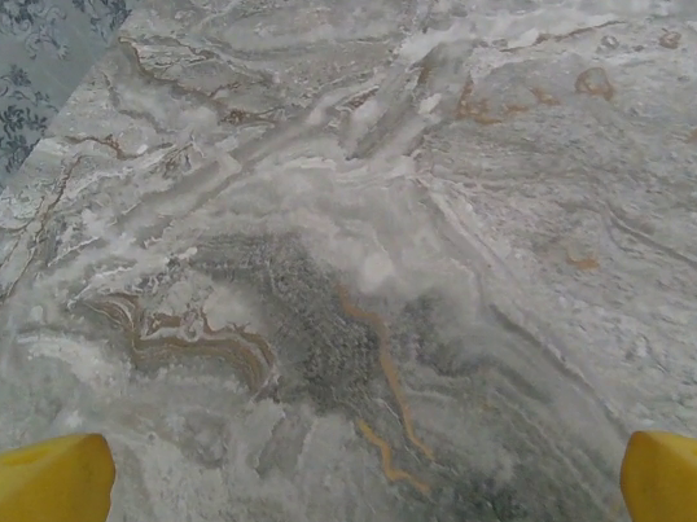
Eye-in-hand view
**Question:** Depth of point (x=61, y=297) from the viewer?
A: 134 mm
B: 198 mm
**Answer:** B: 198 mm

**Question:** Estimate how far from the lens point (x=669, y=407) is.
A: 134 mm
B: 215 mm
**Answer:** A: 134 mm

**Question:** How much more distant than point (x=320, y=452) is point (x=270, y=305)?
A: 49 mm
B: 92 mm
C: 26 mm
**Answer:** C: 26 mm

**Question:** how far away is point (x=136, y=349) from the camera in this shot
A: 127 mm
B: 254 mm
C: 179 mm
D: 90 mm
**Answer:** C: 179 mm

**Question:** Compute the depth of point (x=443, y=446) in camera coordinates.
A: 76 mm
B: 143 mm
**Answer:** B: 143 mm

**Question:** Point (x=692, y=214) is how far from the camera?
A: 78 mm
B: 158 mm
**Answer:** B: 158 mm

